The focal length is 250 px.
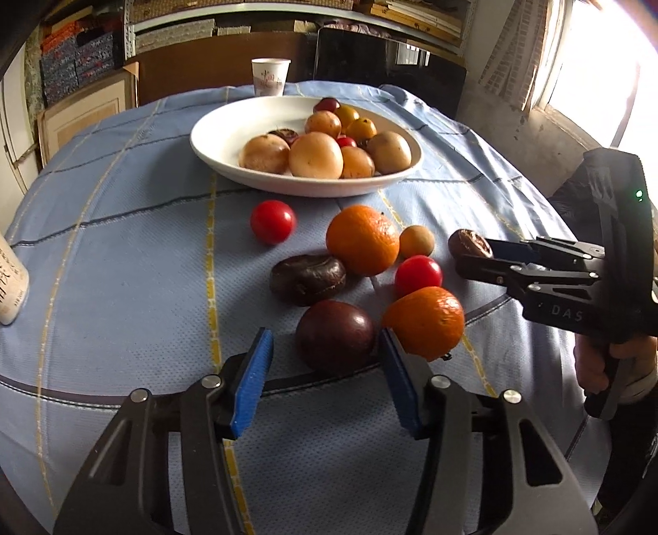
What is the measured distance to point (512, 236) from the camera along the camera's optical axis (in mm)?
236

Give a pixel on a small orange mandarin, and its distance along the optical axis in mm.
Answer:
[425,323], 112 mm

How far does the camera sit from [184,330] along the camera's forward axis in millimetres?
131

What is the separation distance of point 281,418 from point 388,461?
6.1cm

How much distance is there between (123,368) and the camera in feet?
0.351

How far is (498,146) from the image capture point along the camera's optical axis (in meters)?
1.159

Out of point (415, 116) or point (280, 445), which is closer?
point (280, 445)

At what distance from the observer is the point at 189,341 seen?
128mm

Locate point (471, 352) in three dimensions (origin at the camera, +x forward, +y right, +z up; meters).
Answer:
(0.148, 0.101, -0.056)

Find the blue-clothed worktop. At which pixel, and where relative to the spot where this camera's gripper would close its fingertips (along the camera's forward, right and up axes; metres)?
(123,230), offset (0.036, -0.175, 0.070)

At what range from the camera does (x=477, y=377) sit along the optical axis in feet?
0.443

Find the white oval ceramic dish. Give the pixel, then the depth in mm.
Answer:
(214, 142), 232 mm

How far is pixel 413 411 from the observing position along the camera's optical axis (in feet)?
0.217

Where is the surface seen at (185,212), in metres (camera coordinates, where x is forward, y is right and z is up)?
(0.187, -0.119, 0.049)

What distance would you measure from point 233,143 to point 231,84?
1054mm

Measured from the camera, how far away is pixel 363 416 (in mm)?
116

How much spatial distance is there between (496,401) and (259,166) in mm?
213

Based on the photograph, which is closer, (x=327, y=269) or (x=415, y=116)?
(x=327, y=269)

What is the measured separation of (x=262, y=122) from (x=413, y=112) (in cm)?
36.3

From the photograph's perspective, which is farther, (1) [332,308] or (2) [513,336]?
(2) [513,336]
